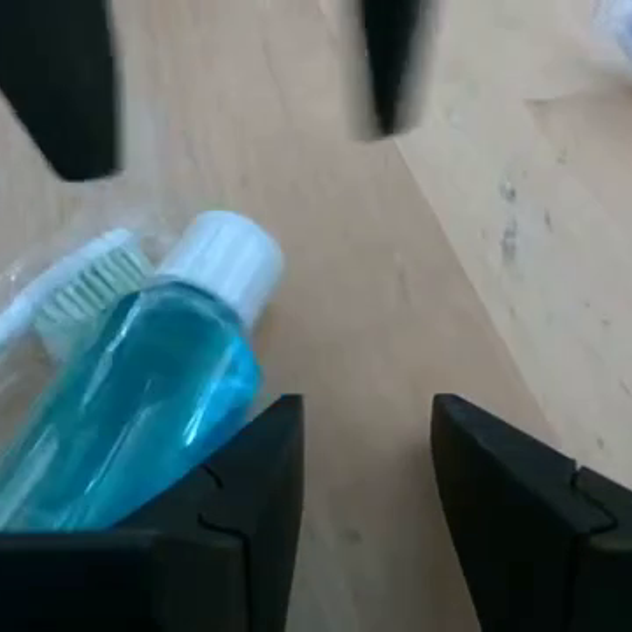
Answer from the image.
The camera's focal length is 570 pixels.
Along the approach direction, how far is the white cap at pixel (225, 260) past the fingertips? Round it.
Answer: Still 1 cm.
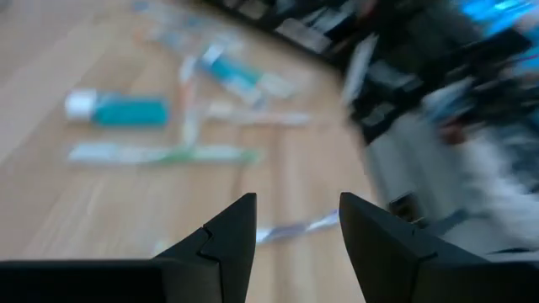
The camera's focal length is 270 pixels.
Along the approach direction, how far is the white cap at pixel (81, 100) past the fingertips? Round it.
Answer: Still 16 cm.
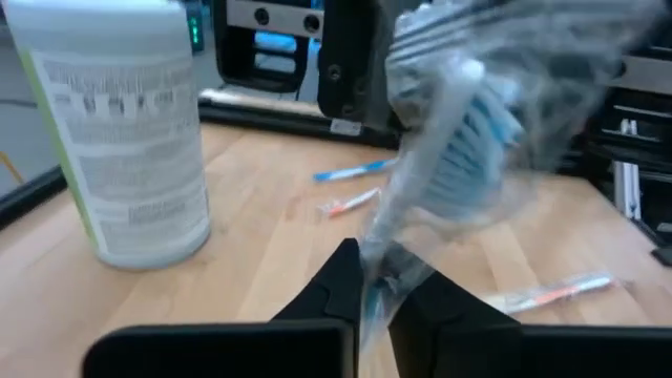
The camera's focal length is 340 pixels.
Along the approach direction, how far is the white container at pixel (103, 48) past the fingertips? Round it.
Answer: Still 13 cm.
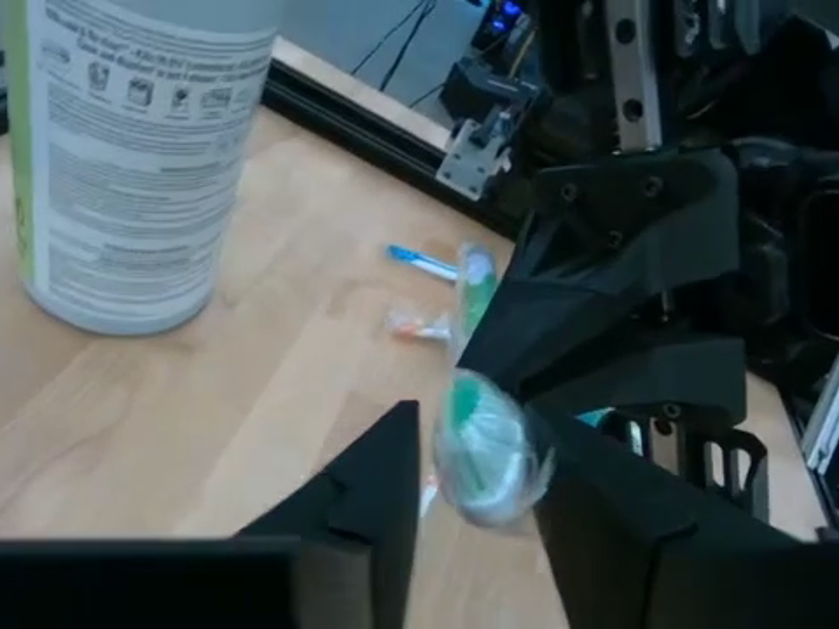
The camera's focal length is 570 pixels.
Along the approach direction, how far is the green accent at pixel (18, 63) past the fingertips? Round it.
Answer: Still 15 cm.
